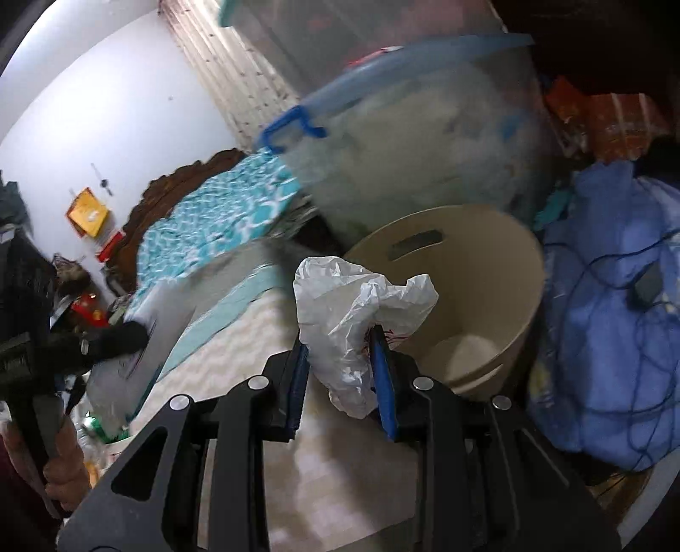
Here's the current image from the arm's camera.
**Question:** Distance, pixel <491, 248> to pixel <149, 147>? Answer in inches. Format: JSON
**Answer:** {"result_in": 106.3}

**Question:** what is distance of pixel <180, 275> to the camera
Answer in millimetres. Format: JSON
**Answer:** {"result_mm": 642}

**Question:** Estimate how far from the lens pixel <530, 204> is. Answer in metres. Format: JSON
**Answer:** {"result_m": 0.370}

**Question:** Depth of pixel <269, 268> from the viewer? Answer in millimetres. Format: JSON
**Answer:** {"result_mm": 377}

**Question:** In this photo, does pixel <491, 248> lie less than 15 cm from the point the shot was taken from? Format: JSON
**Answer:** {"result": false}

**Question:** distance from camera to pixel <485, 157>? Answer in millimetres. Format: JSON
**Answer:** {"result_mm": 244}

